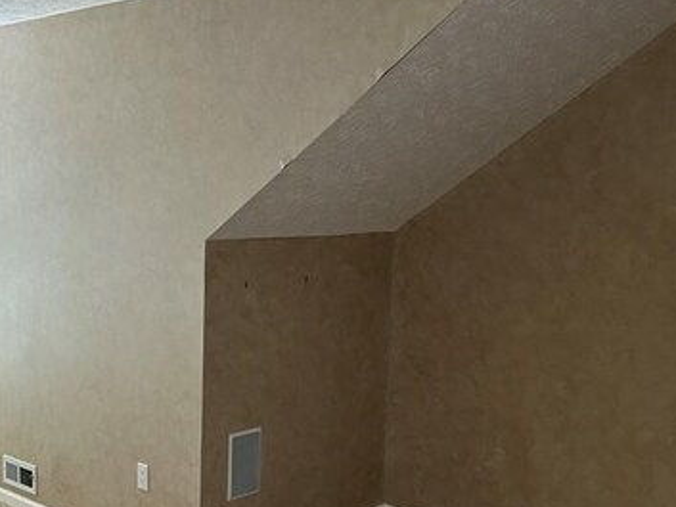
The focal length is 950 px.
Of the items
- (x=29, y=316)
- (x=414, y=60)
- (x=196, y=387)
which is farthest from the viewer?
(x=29, y=316)

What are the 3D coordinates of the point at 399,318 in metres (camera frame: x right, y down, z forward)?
(0.28, 0.31, 4.55)

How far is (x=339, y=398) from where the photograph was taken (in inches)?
171

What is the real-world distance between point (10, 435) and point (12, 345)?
0.44 m

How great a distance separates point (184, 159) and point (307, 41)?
715 mm

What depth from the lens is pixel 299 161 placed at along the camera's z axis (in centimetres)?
335

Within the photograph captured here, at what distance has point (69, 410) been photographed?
418 cm

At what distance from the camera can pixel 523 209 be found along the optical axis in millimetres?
4114

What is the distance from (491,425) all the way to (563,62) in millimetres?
1617

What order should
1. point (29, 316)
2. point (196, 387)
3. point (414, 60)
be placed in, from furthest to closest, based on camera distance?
point (29, 316) → point (196, 387) → point (414, 60)

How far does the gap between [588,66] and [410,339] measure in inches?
58.5

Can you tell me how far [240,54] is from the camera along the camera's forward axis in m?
3.46

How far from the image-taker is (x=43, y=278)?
4.28 metres

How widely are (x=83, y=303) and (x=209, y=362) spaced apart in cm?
78

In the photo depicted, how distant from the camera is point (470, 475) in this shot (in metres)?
4.35

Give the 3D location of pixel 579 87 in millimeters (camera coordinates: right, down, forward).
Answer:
(943, -657, 3893)

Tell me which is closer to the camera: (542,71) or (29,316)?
(542,71)

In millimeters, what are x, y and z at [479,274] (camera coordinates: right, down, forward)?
(612, 92, 4265)

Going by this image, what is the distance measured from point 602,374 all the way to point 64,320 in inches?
90.4

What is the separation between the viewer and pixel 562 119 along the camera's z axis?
13.1 ft

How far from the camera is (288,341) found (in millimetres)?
4033
